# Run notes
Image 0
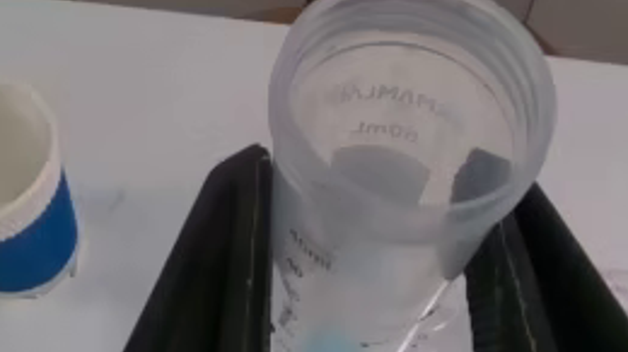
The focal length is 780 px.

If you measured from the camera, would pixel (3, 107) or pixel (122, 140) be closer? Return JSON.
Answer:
{"value": "pixel (3, 107)"}
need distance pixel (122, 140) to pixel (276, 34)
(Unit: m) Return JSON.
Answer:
{"value_m": 0.116}
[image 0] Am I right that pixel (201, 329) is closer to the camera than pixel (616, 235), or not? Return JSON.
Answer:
{"value": true}
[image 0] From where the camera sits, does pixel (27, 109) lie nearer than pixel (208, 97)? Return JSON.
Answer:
{"value": true}
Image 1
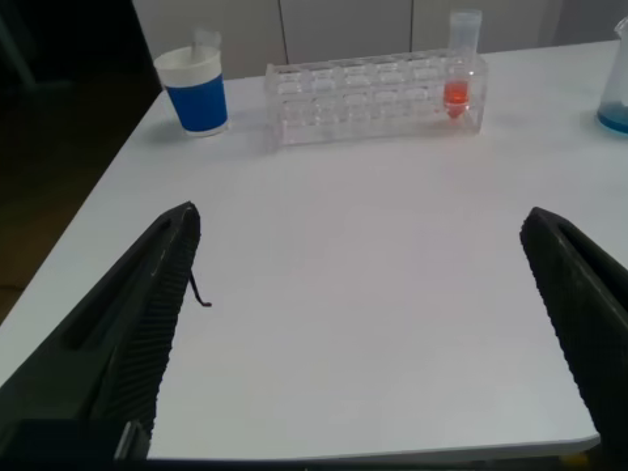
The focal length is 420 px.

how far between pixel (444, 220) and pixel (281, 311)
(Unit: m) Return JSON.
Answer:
{"value_m": 0.165}
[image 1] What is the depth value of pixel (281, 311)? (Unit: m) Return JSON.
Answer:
{"value_m": 0.317}
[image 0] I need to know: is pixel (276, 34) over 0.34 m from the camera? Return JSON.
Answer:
{"value": true}
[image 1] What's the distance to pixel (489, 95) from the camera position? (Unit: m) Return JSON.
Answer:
{"value_m": 0.543}
